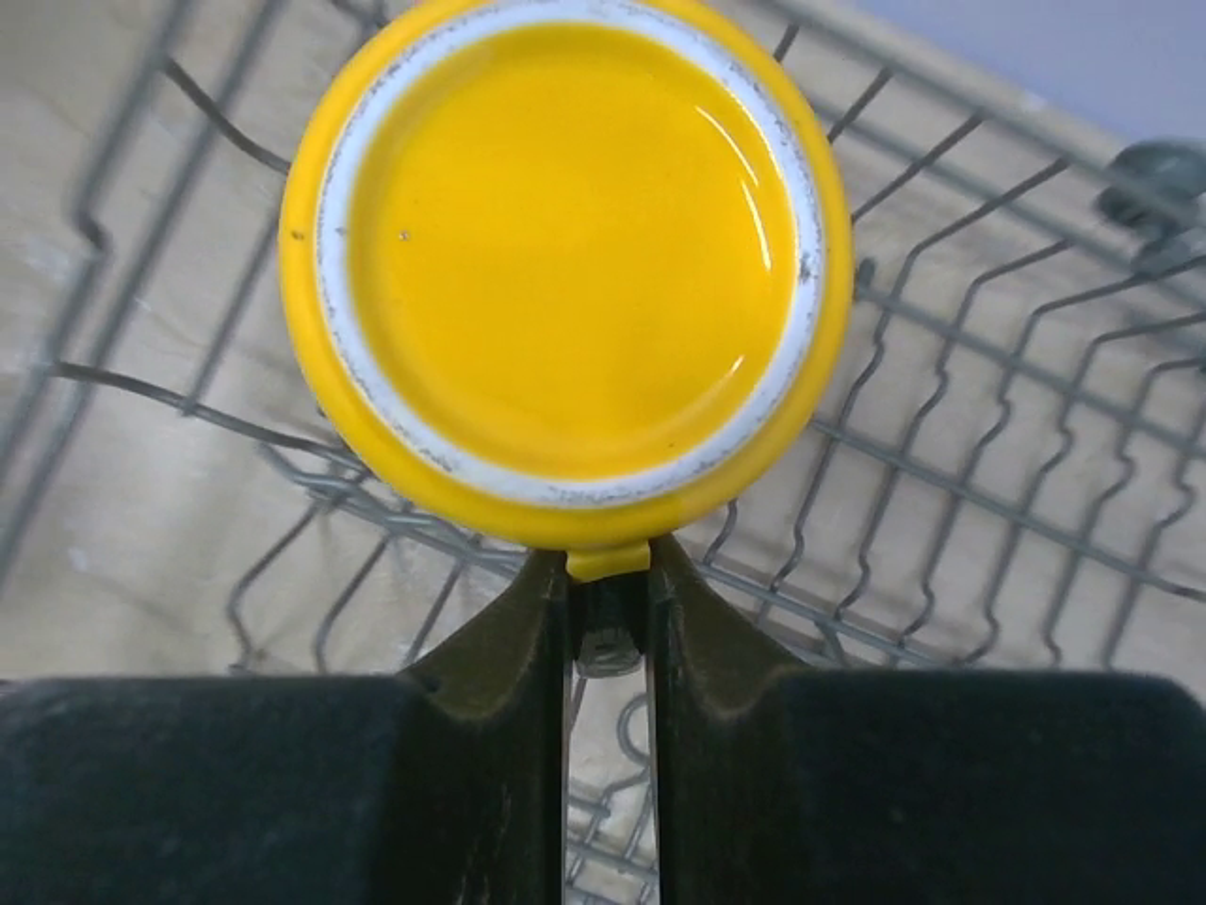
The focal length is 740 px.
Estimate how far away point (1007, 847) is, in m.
0.030
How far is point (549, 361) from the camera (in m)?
0.108
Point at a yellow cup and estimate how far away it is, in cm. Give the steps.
Pixel: (568, 221)
Edges: (283, 290), (850, 290)
Apparent size = 850 − 283 = 567 px
True size ≈ 8.3 cm
Depth = focal length × true size / apparent size = 740 × 8.3 / 567 = 10.8 cm
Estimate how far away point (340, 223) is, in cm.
10.4
